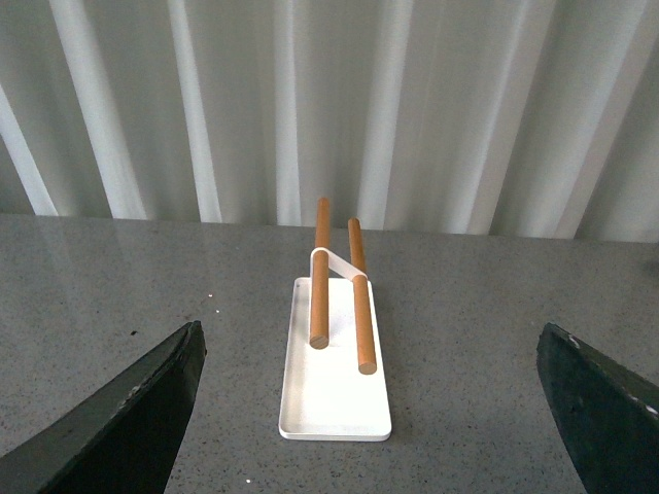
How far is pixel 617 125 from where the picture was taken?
0.626 metres

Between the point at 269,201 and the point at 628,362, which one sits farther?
the point at 269,201

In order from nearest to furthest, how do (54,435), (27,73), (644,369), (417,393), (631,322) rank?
(54,435) → (417,393) → (644,369) → (631,322) → (27,73)

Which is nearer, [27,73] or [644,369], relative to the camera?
[644,369]

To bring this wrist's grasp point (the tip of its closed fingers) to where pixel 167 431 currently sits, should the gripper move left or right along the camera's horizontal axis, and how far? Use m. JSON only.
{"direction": "left", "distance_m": 0.041}

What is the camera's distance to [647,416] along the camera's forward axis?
0.227ft

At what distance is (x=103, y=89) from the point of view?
60.0 centimetres

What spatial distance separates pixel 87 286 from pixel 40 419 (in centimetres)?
21.9

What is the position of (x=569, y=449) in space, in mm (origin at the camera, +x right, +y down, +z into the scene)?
(52, 43, 88)

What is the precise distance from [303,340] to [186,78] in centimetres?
40.7

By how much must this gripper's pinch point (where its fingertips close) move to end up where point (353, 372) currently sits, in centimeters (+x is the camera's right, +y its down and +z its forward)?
(1.8, 10.7, 34.1)

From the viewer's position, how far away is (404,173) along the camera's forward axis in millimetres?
688

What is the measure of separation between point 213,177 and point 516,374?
1.715 feet

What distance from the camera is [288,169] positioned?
67.8cm

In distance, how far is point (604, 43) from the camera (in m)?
0.574

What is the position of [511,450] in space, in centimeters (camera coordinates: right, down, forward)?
(16.7, 18.1, 37.3)

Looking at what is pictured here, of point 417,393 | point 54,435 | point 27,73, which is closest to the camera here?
point 54,435

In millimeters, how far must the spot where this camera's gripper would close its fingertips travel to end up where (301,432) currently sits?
315

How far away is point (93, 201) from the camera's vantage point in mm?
763

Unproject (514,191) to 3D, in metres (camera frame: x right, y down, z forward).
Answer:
(0.335, -0.111, 0.740)

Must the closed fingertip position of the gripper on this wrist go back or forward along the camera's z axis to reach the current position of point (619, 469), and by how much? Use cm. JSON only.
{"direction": "back", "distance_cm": 2.6}

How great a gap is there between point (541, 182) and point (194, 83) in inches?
23.26

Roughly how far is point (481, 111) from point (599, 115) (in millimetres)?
171

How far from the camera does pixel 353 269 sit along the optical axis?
16.10 inches

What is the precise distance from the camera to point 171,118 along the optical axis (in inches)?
26.31

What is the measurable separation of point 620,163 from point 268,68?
0.610 metres

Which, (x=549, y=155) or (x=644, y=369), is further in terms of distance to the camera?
(x=549, y=155)
